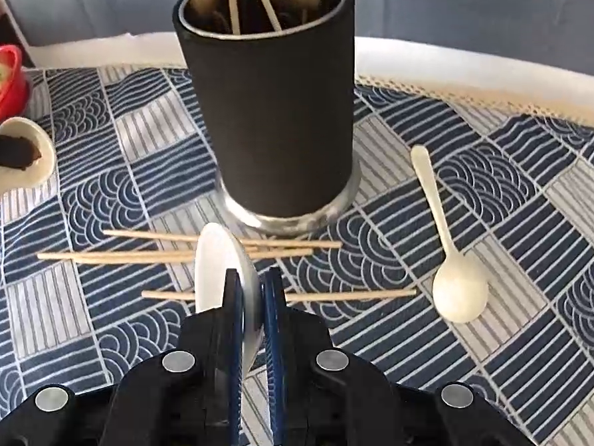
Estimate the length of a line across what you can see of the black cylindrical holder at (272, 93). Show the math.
Physical size ≈ 16.0 cm
Edges: (265, 13), (320, 226)
Size in pixels = √((320 - 265)² + (226 - 13)²) = 220 px
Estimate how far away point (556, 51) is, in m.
0.342
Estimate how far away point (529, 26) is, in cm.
33.7
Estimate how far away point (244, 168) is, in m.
0.272
